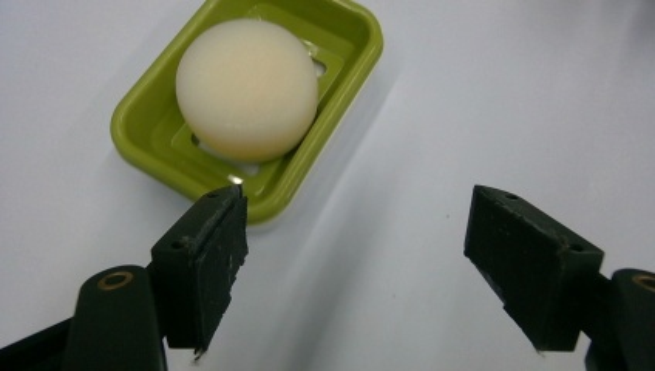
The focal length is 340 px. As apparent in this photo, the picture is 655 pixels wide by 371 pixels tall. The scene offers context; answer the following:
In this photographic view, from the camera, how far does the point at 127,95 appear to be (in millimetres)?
158

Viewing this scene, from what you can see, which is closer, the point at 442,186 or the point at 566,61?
the point at 442,186

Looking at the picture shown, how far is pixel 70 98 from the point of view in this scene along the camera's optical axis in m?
0.197

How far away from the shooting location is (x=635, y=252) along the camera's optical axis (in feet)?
0.603

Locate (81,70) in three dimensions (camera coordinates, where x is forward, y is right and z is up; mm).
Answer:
(203, -150, 70)

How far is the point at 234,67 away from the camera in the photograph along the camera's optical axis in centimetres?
15.1

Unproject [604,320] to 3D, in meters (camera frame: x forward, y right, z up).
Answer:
(0.062, 0.052, -0.025)

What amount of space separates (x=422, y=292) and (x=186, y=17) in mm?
221

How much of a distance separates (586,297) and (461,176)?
5.19 inches

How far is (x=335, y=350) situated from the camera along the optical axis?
165mm

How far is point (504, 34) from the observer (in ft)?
0.726

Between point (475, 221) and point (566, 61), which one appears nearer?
point (475, 221)

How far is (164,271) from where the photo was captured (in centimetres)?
6.6

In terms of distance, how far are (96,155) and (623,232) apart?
29.9cm

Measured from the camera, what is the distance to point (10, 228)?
0.574 feet

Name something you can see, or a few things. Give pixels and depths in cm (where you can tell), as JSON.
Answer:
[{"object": "cream ball", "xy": [249, 87], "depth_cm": 14.9}, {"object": "small green dish", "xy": [351, 65]}]

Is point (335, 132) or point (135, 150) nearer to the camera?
point (135, 150)
